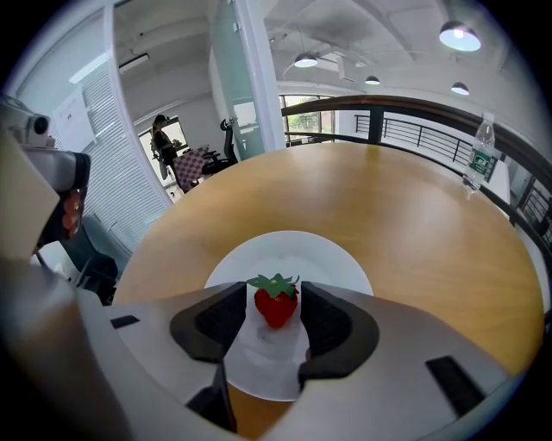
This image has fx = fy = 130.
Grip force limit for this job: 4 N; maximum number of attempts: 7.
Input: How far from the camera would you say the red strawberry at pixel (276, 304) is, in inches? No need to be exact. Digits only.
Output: 3
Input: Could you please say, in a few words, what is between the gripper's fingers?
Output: A red strawberry with green leaves.
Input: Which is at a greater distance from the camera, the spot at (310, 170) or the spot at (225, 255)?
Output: spot at (310, 170)
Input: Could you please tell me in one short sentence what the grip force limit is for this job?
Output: The grip force limit for this job is 4 N.
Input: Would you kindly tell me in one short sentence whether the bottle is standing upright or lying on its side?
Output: The bottle is standing upright.
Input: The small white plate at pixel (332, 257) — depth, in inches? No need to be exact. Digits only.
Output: 5
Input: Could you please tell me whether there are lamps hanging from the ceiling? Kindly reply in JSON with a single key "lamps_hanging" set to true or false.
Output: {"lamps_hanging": true}
